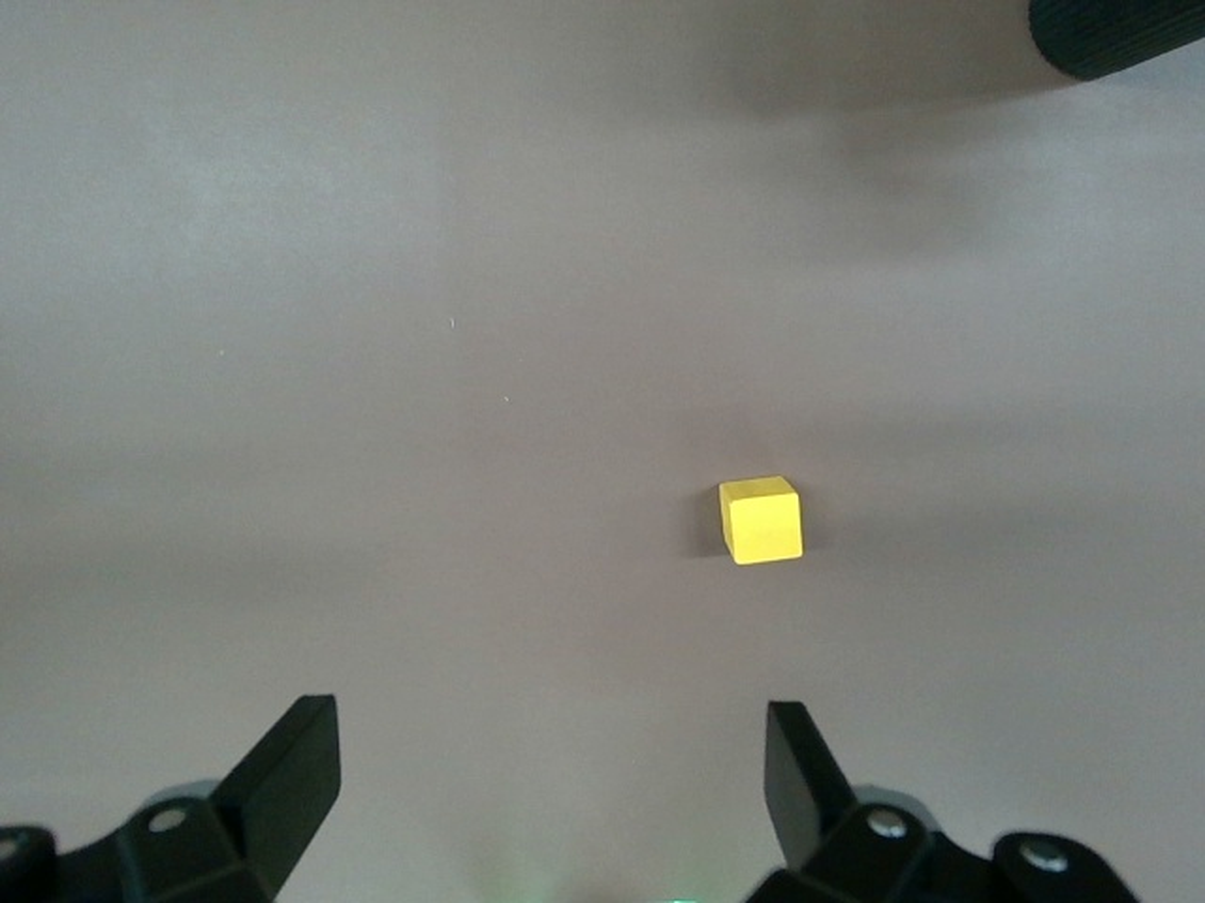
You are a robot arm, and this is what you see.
**Question:** If you widened the canvas to add room next to the yellow block at (759, 508) on the side away from the black cylinder at (1089, 38), which edge would you extend, right or left?
**Answer:** left

**Question:** Between the black cylinder at (1089, 38) and the image centre, which has the smaller pixel x-coordinate, the centre or the object?
**Answer:** the centre

